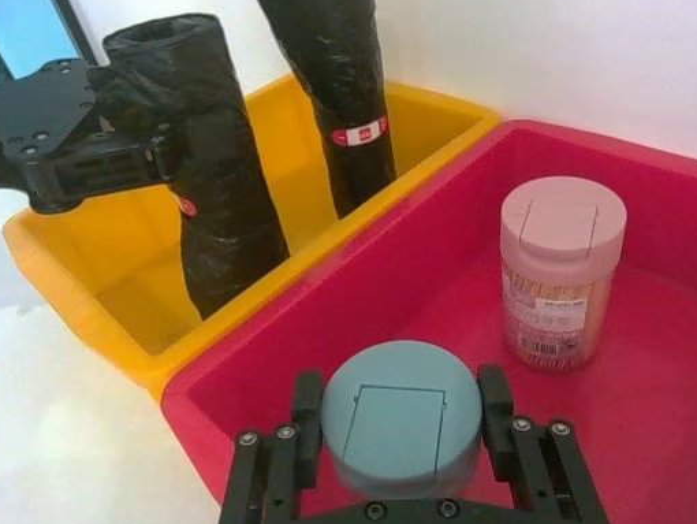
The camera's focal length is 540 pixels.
| depth of the grey jar located at x=402, y=423 | 14.9 cm |
| the spot at pixel x=356, y=38 camera range | 26.8 cm |
| sensor-to-spot at pixel x=634, y=357 distance | 24.5 cm |
